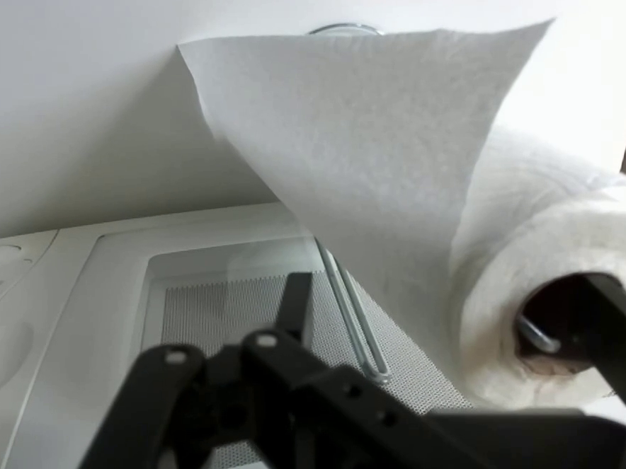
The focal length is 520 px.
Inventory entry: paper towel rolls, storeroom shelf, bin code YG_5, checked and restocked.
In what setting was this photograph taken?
The photograph appears to have been taken indoors, beside a white appliance that resembles a microwave oven.
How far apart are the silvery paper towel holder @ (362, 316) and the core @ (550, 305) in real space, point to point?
14.5 cm
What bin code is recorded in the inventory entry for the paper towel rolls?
Bin code YG_5.
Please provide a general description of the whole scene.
A roll of white paper with a loose sheet hanging from it is at the right, near a bent metal wire piece. Behind it are a plain pale surface and a white appliance with a perforated mesh panel resembling a microwave door. Dark mechanical parts of a gripper extend across the foreground.
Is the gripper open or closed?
The gripper appears to be open.
